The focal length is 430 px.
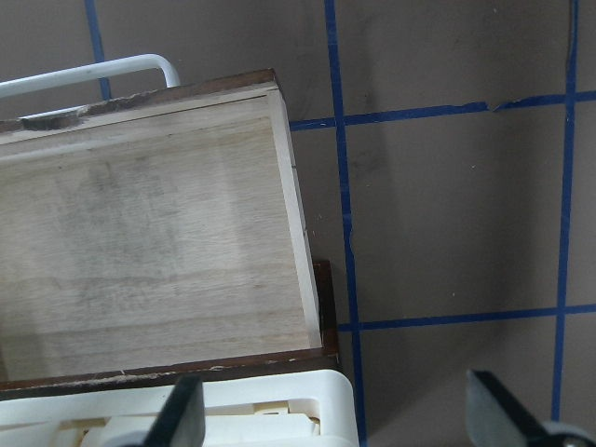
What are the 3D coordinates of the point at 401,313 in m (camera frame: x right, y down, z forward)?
(0.119, 0.103, 0.503)

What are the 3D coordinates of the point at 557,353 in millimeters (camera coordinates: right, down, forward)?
(305, 151, 508)

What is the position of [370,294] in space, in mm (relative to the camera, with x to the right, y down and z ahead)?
(82, 80, 499)

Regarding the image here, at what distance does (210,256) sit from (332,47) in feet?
0.796

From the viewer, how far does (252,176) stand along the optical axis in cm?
36.0

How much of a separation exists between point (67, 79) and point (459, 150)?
1.210ft

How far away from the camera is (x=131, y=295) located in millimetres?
377

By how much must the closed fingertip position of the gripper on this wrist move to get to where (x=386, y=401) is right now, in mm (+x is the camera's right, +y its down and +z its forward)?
(95, 160, 372)

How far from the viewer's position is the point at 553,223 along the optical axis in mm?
470

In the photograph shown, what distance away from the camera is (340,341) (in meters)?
0.515

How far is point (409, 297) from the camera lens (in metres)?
0.498

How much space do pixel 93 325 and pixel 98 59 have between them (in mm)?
272

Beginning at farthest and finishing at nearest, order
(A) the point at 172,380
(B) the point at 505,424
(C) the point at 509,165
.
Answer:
(C) the point at 509,165 → (A) the point at 172,380 → (B) the point at 505,424

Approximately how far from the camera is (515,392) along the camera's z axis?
52.2cm

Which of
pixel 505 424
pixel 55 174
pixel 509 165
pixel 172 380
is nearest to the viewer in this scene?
pixel 505 424

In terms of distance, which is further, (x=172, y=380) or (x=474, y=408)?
(x=172, y=380)

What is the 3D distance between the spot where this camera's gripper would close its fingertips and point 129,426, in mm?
171

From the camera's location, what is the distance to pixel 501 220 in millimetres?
472

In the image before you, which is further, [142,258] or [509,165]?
[509,165]

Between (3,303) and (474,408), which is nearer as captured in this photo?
(474,408)

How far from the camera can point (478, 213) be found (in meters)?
0.471

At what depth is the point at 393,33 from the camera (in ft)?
1.414

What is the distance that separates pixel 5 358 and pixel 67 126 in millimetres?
232

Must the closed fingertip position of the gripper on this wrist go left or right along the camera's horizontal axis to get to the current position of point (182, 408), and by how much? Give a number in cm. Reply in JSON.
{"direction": "left", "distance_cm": 4.5}

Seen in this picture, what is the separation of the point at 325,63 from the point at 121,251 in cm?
26.9

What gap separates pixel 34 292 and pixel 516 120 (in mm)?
492

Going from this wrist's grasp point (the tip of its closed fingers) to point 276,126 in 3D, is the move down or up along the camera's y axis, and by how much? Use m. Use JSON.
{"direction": "up", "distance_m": 0.130}
